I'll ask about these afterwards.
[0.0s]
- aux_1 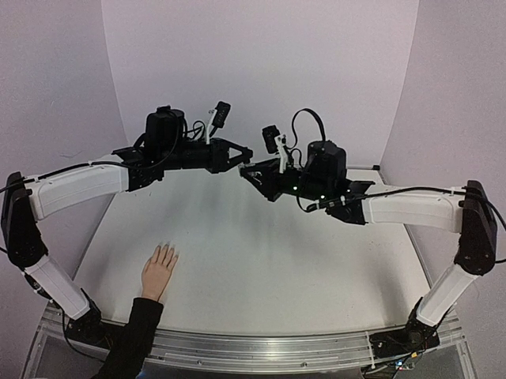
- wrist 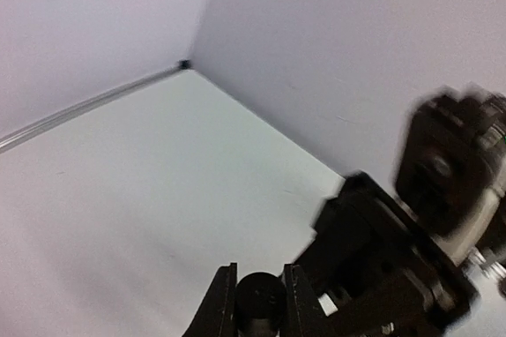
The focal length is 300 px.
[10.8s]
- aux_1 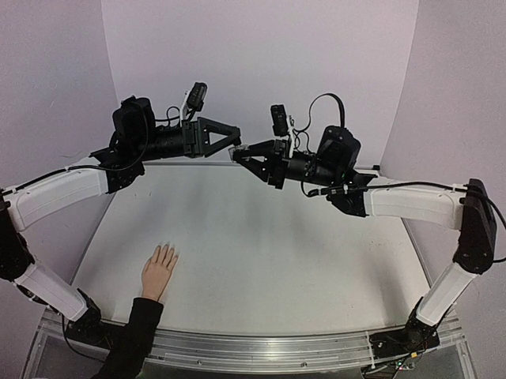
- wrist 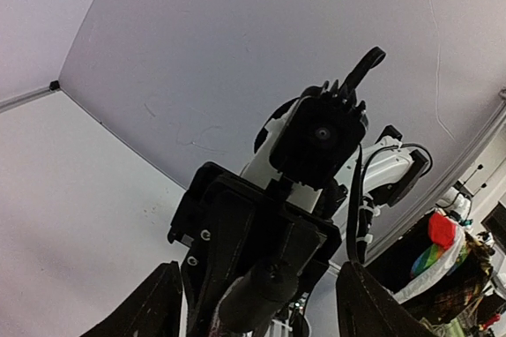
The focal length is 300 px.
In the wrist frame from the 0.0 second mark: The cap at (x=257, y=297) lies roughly two centimetres from the fingertips.
